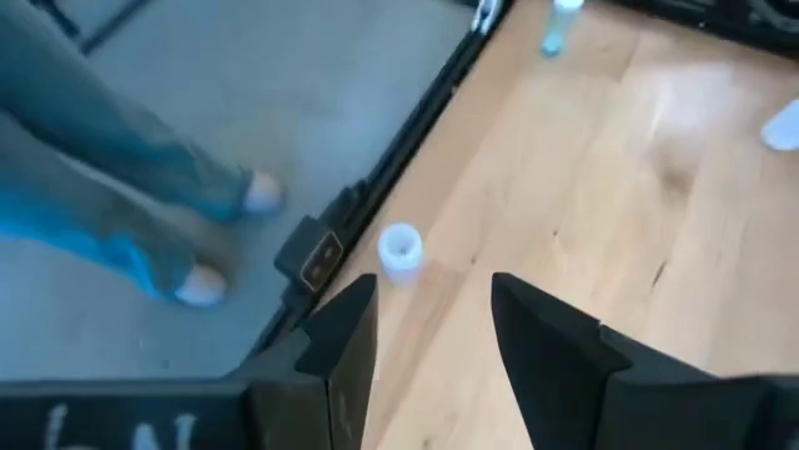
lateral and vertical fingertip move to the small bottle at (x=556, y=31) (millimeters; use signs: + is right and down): (151, -94)
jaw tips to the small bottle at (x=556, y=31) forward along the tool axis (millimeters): 357
